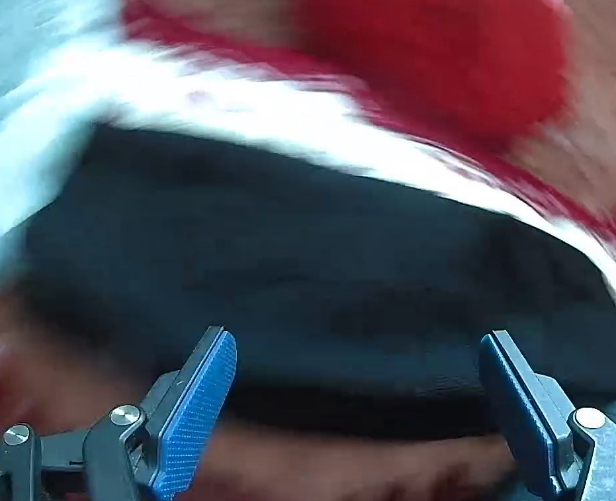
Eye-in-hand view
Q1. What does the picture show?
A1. A blurry view of a two-fingered gripper over a dark piece of fabric, with white, dark red and bright red soft items behind it on a brownish surface.

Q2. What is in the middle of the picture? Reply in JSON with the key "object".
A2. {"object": "dark cloth"}

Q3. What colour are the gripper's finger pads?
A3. Blue

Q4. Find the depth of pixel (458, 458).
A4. ~0.197 m

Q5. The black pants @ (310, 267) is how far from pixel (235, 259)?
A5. ~0.039 m

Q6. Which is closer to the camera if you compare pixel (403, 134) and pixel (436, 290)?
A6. Pixel (436, 290)

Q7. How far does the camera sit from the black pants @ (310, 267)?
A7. ~0.211 m

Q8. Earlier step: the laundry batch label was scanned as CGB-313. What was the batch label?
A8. CGB-313

